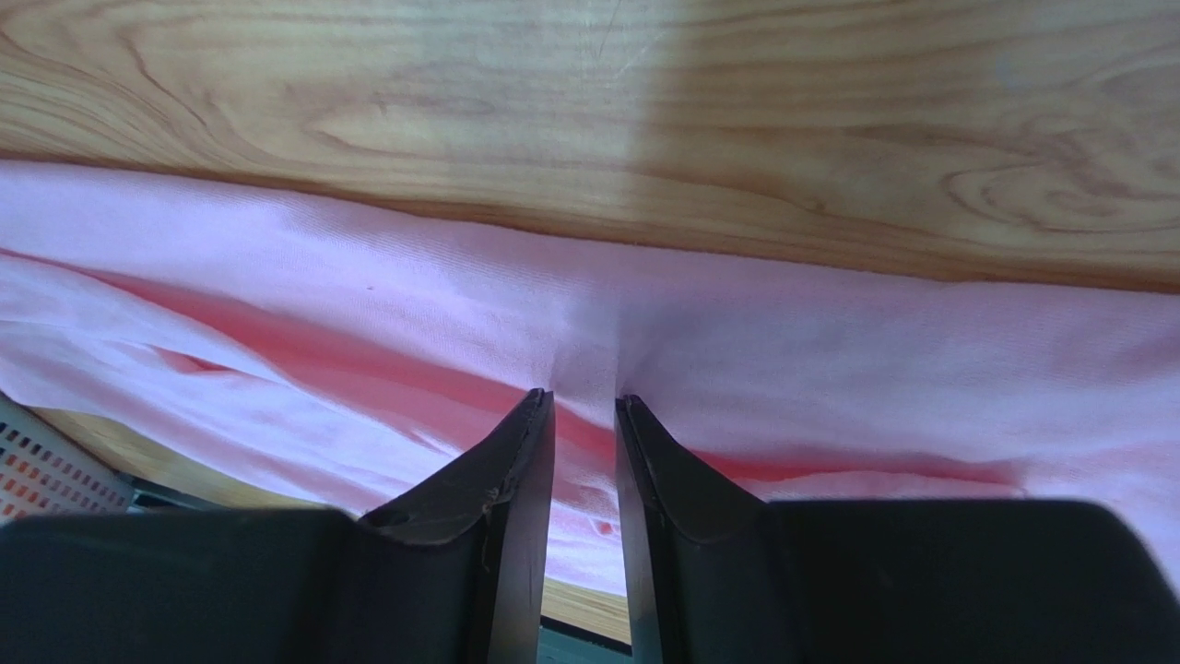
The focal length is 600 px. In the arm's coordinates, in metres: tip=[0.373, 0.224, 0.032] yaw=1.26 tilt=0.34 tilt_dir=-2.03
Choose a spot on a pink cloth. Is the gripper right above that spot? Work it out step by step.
Pink cloth: pixel (831, 347)
Spot straight below the gripper: (589, 377)
Offset right in the picture ≈ 0.053 m
Offset up in the picture ≈ 0.029 m
Picture right, in the arm's axes = (cos(yaw), sin(yaw)) = (cos(1.26), sin(1.26)) = (0.306, 0.952)
Picture up, in the arm's axes = (-sin(yaw), cos(yaw)) = (-0.952, 0.306)
Move = offset right * picture right + offset up * picture up = 0.053 * (0.306, 0.952) + 0.029 * (-0.952, 0.306) = (-0.011, 0.059) m
Goal = tip + move = (0.373, 0.224) + (-0.011, 0.059) = (0.362, 0.283) m
Length of the move = sqrt((-0.011)^2 + 0.059^2) = 0.060 m
Lined up (within 0.02 m)? 0.060 >= 0.02, so no
